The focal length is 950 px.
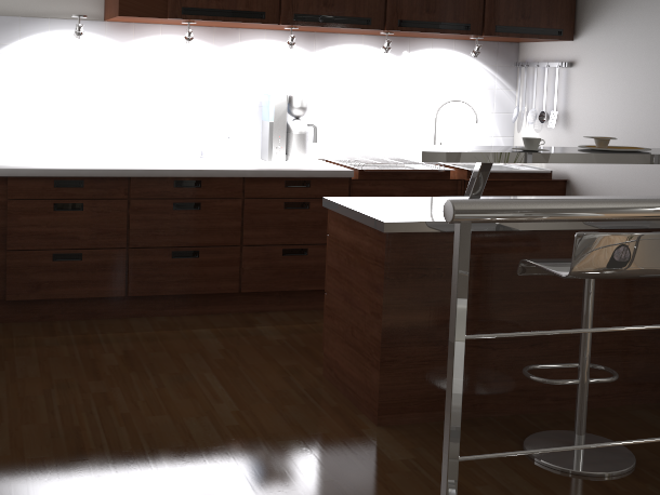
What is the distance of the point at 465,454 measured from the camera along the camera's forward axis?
349 cm

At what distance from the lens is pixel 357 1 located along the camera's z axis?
5127 millimetres

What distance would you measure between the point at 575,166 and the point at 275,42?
76.7 inches

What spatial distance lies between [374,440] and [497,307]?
72 centimetres

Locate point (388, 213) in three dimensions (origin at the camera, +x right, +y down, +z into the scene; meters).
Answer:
(0.23, -0.14, 3.77)

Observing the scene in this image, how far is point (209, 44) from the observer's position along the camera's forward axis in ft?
18.1

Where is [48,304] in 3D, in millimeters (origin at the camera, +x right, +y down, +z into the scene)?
(-1455, 291, 4889)

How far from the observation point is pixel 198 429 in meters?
3.58

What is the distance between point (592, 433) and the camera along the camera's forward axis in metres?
3.76

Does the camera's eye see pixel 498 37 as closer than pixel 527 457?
No

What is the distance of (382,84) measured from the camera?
5945 mm

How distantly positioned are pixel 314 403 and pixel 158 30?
2.58 metres

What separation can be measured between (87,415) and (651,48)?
3.41 meters

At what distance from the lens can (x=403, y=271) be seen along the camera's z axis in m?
3.63

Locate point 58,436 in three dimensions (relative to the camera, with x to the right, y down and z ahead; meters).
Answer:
(-0.97, 0.67, 3.45)

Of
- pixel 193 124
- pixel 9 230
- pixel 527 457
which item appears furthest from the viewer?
pixel 193 124

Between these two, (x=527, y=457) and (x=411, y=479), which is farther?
(x=527, y=457)

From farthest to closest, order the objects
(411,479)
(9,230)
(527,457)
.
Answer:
(9,230) > (527,457) > (411,479)

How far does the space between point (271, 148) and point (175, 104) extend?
62 cm

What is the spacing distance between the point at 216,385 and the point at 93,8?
8.02 ft

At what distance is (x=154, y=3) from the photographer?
15.6 feet

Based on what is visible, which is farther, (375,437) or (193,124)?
(193,124)

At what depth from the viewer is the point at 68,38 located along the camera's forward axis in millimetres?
5236
